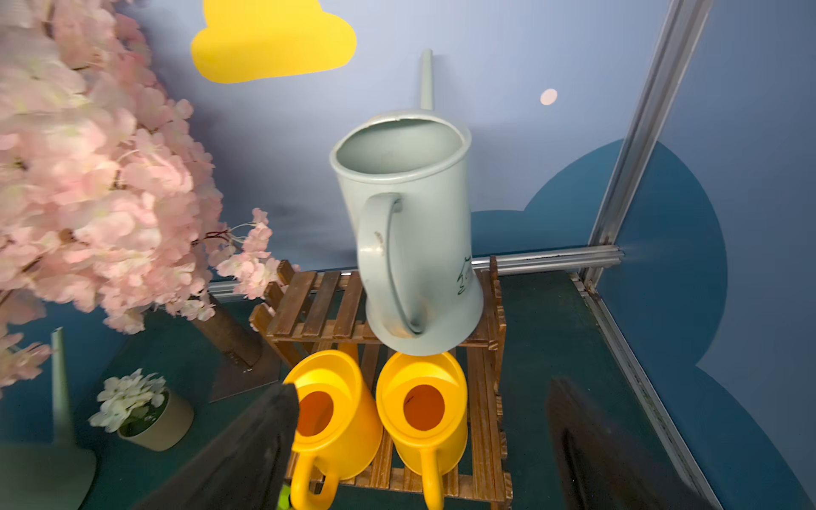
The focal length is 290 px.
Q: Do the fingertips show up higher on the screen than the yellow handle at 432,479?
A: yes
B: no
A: A
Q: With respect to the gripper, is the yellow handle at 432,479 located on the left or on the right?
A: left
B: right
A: B
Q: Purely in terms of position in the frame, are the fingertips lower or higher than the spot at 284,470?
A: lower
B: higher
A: B
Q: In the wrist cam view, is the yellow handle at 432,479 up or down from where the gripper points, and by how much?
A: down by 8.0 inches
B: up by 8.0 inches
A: A
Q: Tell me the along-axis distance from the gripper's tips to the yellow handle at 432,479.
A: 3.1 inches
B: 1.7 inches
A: A
